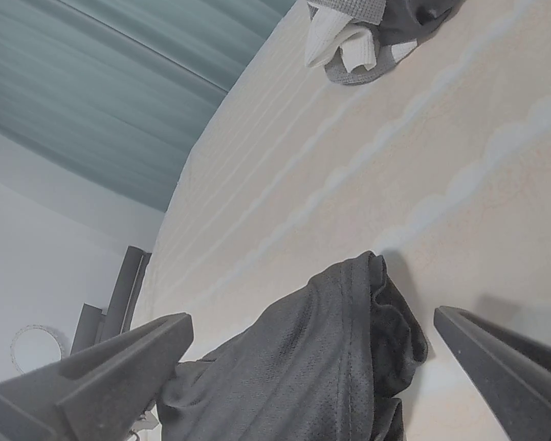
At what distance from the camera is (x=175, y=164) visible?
2.13 meters

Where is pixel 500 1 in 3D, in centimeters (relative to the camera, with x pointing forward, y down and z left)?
(10.6, -15.0, -15.6)

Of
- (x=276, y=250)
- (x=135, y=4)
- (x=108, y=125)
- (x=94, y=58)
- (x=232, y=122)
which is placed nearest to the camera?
(x=276, y=250)

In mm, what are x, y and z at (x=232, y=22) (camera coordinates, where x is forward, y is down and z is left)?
(1192, -1051, 260)

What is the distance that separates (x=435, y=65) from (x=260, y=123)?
37.0 cm

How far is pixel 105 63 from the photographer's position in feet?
4.56

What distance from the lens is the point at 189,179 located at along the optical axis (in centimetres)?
108.8

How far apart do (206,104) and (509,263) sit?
182.8 centimetres

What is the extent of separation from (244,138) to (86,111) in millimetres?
1906

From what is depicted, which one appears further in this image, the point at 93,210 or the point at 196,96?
the point at 93,210

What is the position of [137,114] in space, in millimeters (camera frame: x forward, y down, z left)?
(1721, -730, 1010)

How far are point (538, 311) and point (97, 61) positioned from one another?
2096mm

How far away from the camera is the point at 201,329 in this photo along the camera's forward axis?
35.9 cm

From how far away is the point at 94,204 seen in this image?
231.1cm

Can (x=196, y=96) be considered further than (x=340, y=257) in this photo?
Yes

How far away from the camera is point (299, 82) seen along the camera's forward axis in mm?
384

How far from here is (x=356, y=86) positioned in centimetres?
23.6

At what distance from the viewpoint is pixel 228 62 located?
139.3 centimetres

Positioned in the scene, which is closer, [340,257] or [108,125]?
[340,257]

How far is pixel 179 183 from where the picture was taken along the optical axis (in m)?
1.33

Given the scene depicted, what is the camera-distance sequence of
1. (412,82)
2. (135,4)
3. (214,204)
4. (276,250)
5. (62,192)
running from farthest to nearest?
1. (62,192)
2. (135,4)
3. (214,204)
4. (276,250)
5. (412,82)

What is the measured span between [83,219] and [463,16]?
283.8 centimetres

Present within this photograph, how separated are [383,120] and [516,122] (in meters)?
0.10
